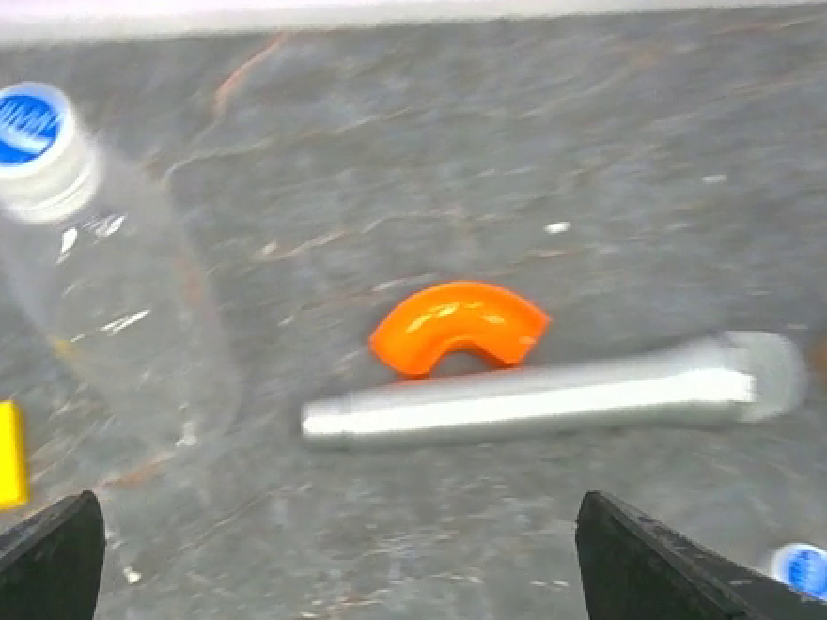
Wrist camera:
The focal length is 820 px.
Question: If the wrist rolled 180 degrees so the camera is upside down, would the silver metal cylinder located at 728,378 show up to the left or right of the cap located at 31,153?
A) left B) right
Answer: A

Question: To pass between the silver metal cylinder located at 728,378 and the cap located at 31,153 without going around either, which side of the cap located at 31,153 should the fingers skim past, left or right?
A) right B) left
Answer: A

